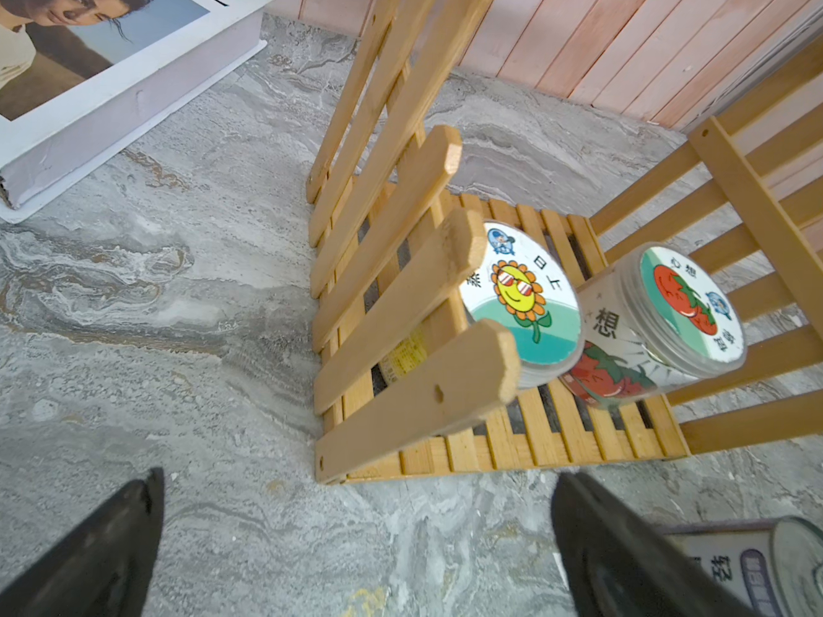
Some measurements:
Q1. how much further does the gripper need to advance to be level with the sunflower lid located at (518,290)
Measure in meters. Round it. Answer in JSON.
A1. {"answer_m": 0.11}

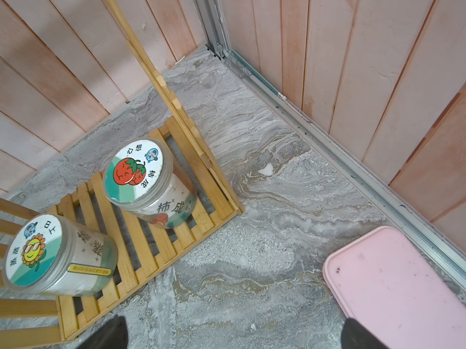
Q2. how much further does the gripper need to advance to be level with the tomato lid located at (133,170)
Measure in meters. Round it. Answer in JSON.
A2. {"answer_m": 0.19}

